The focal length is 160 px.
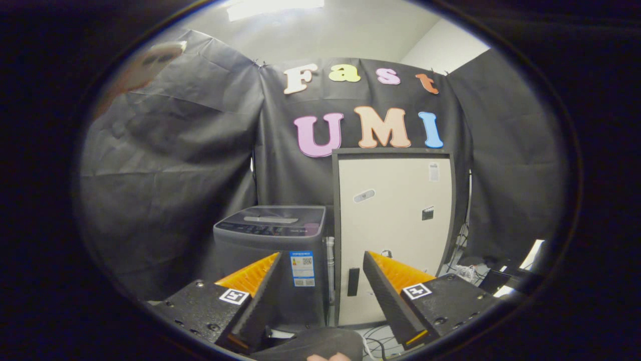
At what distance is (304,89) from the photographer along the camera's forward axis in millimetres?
631

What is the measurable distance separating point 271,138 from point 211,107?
307mm

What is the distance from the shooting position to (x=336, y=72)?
24.89 inches

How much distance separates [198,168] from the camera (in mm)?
416

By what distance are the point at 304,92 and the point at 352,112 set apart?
25.0cm

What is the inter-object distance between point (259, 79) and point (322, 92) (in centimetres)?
35.0

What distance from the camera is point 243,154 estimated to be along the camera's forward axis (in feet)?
2.002

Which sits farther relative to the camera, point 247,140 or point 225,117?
point 247,140

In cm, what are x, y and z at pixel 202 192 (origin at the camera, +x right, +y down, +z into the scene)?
(-40.3, 2.0, 43.5)

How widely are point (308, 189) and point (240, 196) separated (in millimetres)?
277

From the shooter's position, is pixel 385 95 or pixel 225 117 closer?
pixel 225 117

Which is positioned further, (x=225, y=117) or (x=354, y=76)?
(x=354, y=76)

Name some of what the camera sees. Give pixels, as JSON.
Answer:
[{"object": "pale pipe", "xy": [330, 265]}, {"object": "black cloth wall", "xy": [165, 191]}, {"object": "tall cream cabinet", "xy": [395, 220]}, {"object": "washing machine", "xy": [272, 237]}]

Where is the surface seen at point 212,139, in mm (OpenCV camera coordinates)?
(-397, -192, 458)

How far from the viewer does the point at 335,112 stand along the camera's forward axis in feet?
2.072

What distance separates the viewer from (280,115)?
645 millimetres

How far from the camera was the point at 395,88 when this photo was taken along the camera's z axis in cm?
62.7

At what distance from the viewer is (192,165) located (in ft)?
1.285
